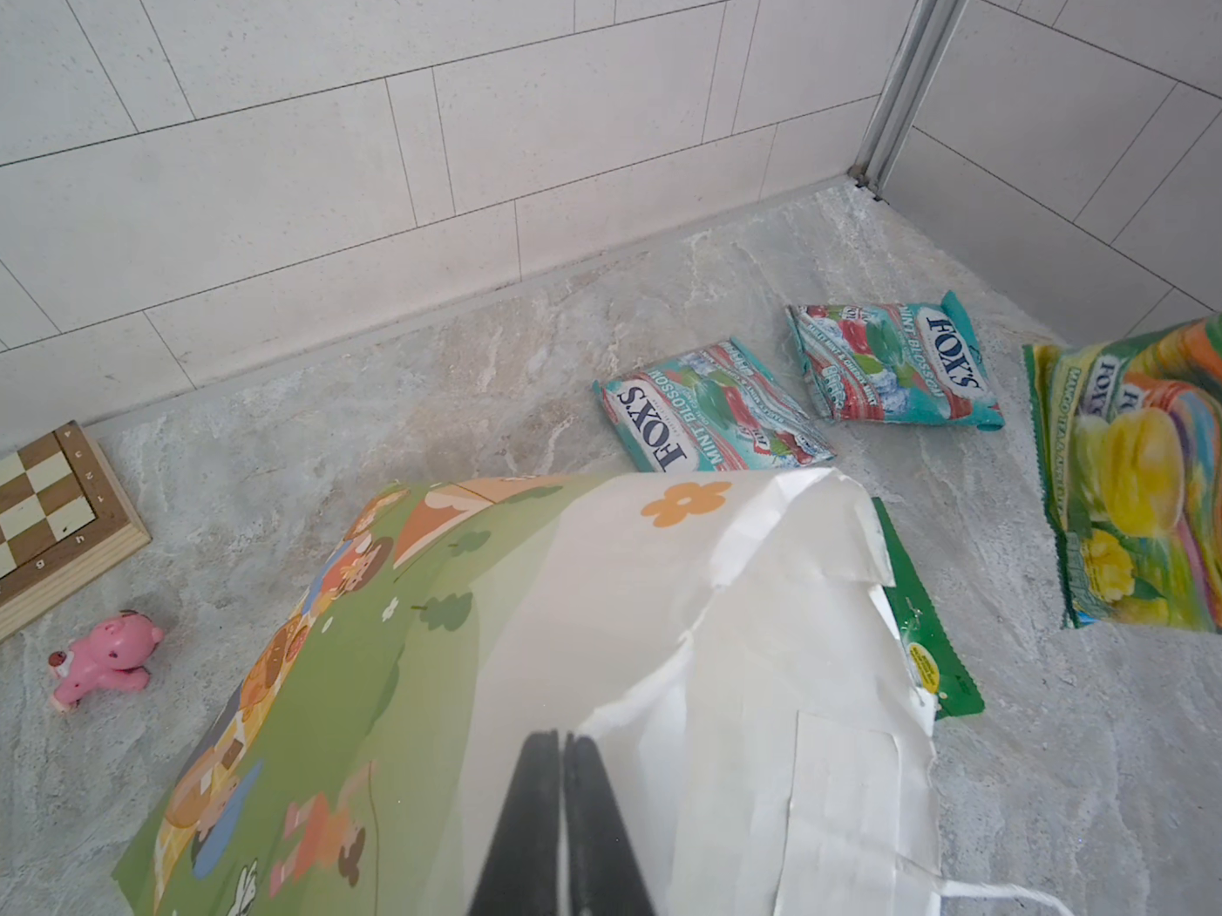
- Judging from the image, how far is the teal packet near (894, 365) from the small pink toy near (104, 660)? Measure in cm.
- ~59.0cm
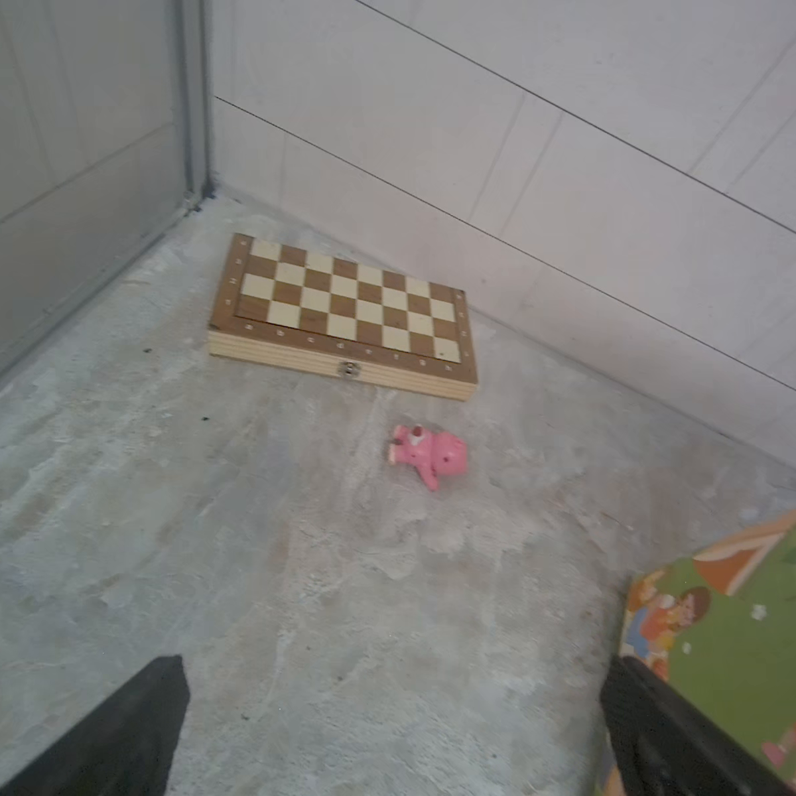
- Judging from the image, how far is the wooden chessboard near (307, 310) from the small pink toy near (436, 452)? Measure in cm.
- ~16.6cm
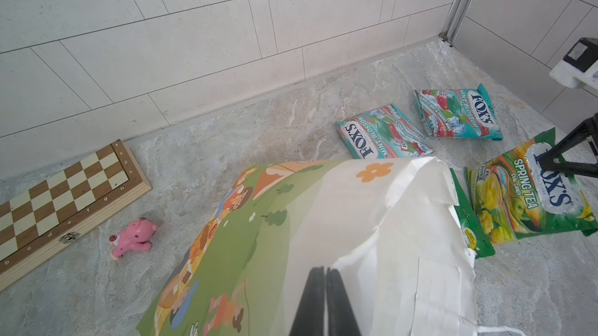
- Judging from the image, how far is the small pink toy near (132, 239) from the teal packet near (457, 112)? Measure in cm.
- ~59.3cm
